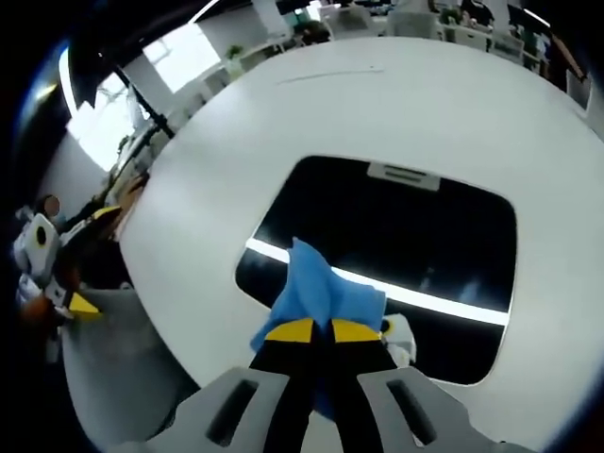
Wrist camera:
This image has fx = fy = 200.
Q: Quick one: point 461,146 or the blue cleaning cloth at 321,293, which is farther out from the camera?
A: Of the two, the blue cleaning cloth at 321,293 and point 461,146, the farther is point 461,146.
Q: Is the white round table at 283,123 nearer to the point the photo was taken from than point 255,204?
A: No
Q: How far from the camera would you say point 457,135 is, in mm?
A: The range from the camera to point 457,135 is 171 mm.
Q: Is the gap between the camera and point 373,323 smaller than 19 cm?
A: Yes
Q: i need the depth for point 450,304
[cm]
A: The distance from the camera to point 450,304 is 10.6 cm.
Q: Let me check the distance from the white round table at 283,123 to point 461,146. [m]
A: The actual distance between the white round table at 283,123 and point 461,146 is close to 0.260 m.
